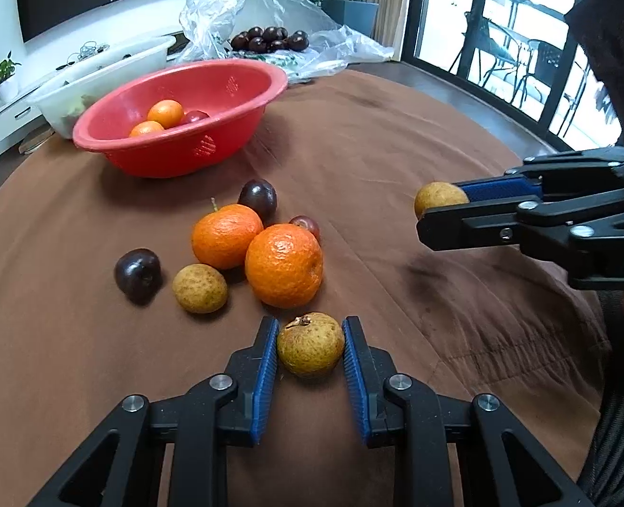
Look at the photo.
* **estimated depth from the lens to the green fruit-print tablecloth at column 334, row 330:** no green fruit-print tablecloth visible
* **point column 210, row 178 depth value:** 0.214 m
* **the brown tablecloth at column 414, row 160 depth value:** 0.243 m
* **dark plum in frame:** yes
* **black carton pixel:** not visible
